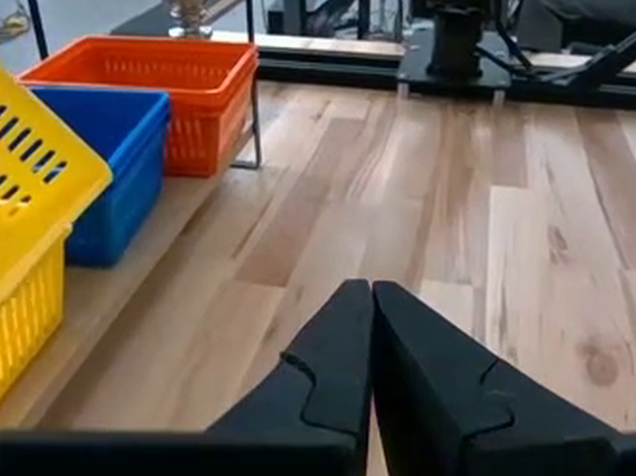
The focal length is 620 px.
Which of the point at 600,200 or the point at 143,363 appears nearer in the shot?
the point at 143,363

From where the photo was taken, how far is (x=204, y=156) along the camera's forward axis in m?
0.446

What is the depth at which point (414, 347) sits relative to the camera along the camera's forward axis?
0.078 m

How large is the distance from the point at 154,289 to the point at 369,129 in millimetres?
307

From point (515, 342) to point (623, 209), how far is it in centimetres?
20.1

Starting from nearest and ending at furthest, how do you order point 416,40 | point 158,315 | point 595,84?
point 158,315 → point 595,84 → point 416,40

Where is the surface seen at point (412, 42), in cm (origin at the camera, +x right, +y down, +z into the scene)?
(12.5, -25.8, 79.6)

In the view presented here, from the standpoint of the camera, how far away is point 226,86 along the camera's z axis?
42.4 cm

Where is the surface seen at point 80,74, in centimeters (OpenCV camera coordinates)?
(-19.3, -13.3, 49.5)

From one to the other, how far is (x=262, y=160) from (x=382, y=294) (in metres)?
0.498

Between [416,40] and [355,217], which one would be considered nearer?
[355,217]

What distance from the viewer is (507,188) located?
21.06 inches

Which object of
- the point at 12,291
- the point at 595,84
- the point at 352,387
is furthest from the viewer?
the point at 595,84

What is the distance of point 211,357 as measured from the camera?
37.0 centimetres

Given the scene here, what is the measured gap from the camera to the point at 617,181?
542 millimetres

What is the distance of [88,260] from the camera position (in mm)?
360

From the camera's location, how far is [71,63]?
0.483m

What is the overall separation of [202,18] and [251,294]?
373 mm

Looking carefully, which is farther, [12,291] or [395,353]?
[12,291]

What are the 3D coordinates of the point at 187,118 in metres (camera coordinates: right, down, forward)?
(-0.090, -0.083, 0.422)

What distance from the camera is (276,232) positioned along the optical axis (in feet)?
1.581

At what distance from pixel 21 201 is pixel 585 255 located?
0.377 meters

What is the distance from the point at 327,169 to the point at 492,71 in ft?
0.910
